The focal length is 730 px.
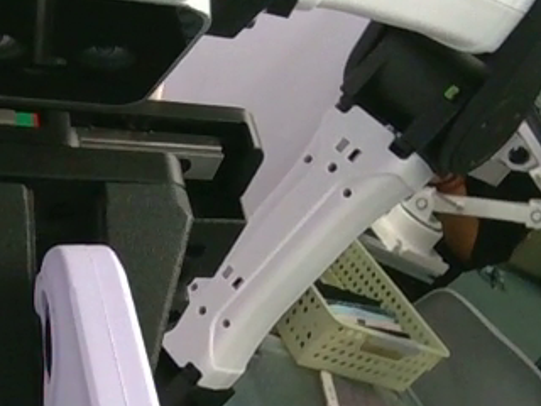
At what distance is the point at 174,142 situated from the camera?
6.84 inches

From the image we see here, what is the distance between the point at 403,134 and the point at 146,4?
1.186 ft

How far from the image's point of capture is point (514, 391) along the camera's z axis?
1055 millimetres

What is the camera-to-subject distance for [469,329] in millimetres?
1077

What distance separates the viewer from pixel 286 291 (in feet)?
1.576

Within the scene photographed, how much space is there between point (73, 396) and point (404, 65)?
376 millimetres

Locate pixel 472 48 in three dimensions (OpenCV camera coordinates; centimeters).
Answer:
(10.2, -8.0, 42.2)

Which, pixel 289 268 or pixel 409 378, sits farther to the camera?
pixel 409 378

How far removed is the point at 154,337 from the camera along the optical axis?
144 millimetres

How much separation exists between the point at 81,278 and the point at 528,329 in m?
4.974

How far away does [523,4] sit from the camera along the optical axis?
1.341 ft

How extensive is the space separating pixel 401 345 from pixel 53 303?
87.0cm

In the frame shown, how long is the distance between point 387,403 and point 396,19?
0.686 m

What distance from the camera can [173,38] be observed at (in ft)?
0.374

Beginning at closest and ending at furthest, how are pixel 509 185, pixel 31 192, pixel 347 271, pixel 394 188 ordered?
pixel 31 192, pixel 394 188, pixel 509 185, pixel 347 271

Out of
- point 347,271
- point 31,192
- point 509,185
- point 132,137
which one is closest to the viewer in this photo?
point 31,192

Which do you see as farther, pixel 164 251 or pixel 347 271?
pixel 347 271

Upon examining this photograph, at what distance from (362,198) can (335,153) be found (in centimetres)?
3.3

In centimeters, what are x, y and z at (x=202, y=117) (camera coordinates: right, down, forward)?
(-1.7, -2.0, 17.6)

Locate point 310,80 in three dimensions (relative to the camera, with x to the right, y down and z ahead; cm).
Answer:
(3.7, -12.6, 80.0)

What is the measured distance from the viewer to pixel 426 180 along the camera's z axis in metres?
0.461

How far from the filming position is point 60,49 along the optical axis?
0.114m
